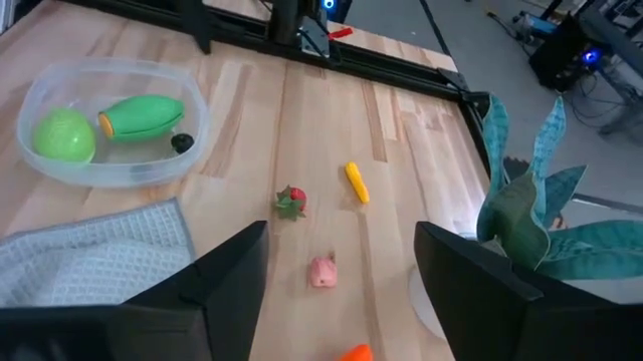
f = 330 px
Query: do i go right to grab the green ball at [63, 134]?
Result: No
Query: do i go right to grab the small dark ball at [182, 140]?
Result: No
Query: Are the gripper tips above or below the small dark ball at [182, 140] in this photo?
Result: Below
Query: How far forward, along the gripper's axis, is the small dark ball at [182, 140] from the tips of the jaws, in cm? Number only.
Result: 26.6
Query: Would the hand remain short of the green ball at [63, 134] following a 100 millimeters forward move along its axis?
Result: Yes
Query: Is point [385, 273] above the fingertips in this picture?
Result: No
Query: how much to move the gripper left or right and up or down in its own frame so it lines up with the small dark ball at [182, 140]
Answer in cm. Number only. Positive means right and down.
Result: -16.7, 3.3
